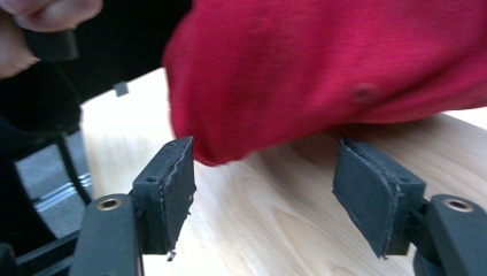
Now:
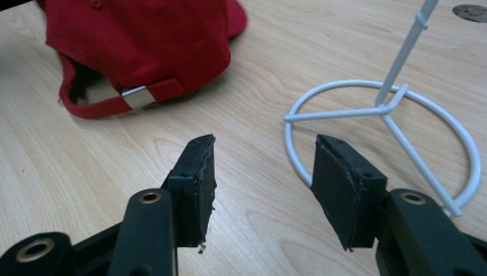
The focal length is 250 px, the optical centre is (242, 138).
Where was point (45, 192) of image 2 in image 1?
out of view
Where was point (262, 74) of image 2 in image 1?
[465, 177]
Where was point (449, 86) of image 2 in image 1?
out of view
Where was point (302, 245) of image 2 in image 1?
out of view
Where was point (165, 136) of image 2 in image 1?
[347, 265]
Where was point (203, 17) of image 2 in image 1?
moved
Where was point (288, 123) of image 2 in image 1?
out of view
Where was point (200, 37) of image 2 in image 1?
moved
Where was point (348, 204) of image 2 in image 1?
on the gripper
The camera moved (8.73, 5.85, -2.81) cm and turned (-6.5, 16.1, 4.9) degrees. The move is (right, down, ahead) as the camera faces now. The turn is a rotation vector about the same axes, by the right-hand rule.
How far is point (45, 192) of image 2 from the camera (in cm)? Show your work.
Match in image 1: out of view, so can't triangulate
Depth ≈ 17.7 cm
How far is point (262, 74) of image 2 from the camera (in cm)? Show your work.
Match in image 1: (465, 177)
Lens distortion: small
Corrected for the turn = (465, 177) rotated by (6.5, -16.1, -4.9) degrees = (362, 131)
Parallax in x = 362 − 262 = 100 px
Pixels from centre = 362 − 242 = 120 px
Depth = (focal length × move right − pixels from centre × move ahead) / parallax = (250 × 8.73 − 120 × (-2.81)) / 100 = (2182.5 − (-337.2)) / 100 = 2519.7 / 100 = 25.2 cm
